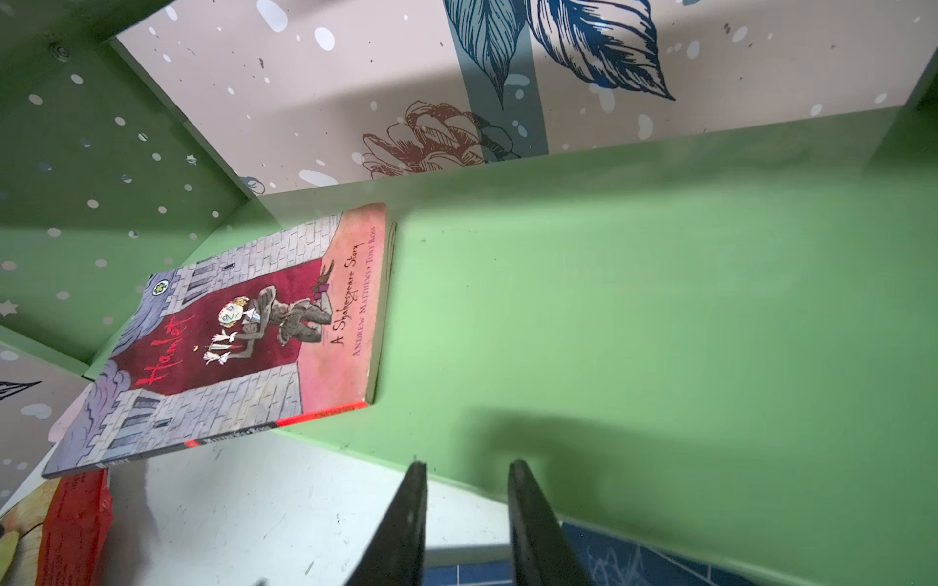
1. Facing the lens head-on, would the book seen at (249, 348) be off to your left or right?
right
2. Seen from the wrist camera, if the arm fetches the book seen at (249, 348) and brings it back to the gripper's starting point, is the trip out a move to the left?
yes
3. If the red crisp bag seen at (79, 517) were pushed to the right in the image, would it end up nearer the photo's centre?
yes
